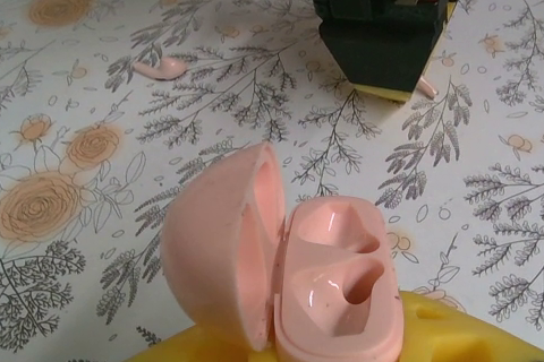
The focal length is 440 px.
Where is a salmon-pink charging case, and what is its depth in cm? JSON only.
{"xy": [308, 283], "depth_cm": 7.6}
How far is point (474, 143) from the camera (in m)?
0.25
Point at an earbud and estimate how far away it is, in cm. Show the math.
Location: (170, 68)
Endpoints: (133, 68), (186, 68)
Span in pixels = 186 - 133 = 53 px
Physical span ≈ 3.5 cm
Depth = focal length * physical span / span in pixels = 440 * 3.5 / 53 = 29.1 cm
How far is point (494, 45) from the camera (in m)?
0.31
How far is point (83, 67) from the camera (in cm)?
28.2
